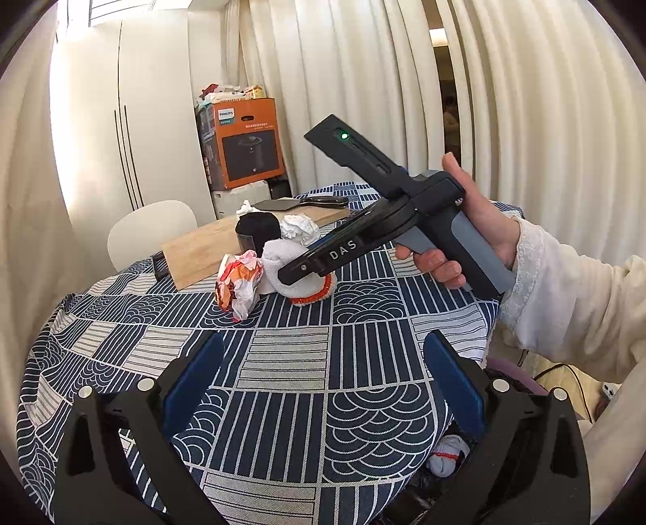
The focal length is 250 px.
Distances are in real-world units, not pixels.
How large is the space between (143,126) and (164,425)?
156.3 centimetres

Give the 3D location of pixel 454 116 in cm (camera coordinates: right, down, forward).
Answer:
(52.2, -58.0, 75.9)

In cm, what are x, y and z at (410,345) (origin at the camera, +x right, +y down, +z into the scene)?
(7.2, 6.6, 18.5)

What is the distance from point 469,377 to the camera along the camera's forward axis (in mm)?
71

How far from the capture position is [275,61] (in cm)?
116.8

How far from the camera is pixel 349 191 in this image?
0.701 meters

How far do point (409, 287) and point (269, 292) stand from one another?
0.153 m

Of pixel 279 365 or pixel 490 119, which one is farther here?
pixel 490 119

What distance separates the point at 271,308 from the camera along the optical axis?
254mm

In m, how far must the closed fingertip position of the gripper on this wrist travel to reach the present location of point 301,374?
0.068

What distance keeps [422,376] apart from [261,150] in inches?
57.99

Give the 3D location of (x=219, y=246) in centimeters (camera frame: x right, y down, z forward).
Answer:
(-17.3, -2.8, 39.3)

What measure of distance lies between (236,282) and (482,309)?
236 mm

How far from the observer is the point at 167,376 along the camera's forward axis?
70mm

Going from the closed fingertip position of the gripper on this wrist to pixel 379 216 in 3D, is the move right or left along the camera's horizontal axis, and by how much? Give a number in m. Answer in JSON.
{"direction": "right", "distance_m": 0.039}

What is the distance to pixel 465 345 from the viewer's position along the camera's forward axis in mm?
172

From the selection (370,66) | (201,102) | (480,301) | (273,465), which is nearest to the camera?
(273,465)

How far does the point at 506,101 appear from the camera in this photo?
1.705 ft

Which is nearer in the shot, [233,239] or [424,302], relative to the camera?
[424,302]

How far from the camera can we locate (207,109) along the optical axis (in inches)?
43.04

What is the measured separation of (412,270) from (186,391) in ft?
0.878

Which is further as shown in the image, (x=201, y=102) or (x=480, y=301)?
(x=201, y=102)

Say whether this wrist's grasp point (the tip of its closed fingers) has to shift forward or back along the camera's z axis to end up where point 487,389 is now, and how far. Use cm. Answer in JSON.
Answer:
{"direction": "back", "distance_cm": 6.7}

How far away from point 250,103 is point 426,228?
1.427 metres

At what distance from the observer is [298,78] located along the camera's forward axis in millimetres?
1097

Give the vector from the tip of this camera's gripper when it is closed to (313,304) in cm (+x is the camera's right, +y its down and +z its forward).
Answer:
(-0.8, 0.7, 12.1)

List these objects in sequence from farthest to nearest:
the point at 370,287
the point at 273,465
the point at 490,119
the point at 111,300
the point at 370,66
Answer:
the point at 370,66 > the point at 490,119 > the point at 111,300 > the point at 370,287 > the point at 273,465
